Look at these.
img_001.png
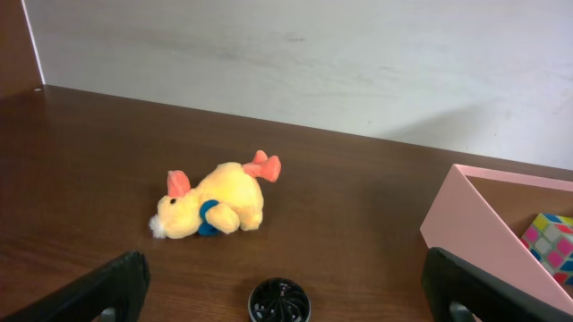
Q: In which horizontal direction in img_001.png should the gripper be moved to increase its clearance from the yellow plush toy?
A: right
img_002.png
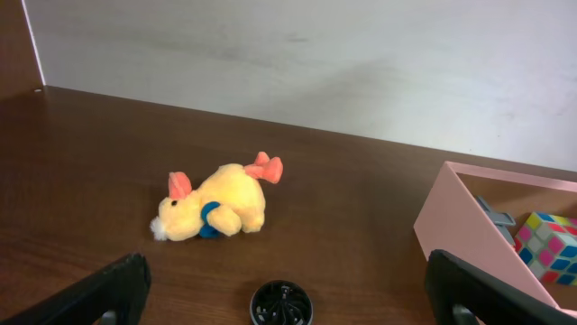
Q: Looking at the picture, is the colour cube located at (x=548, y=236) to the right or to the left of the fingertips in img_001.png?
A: right
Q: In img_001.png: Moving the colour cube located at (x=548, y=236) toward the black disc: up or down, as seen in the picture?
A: down
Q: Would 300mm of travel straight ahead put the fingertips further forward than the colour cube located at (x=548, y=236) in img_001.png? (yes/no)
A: yes
